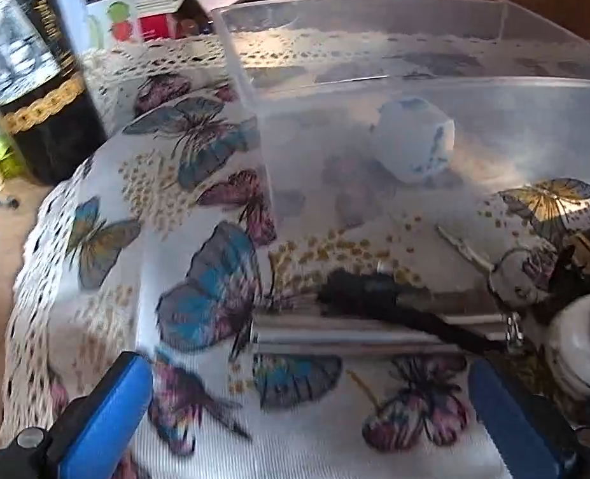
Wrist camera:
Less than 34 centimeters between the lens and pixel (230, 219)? yes
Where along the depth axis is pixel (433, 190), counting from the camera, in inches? 7.2 inches
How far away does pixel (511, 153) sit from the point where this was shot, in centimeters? 17.7 centimeters
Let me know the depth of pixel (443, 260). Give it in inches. 6.6 inches
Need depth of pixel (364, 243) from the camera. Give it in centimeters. 17.7 centimeters
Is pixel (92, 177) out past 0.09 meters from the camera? yes
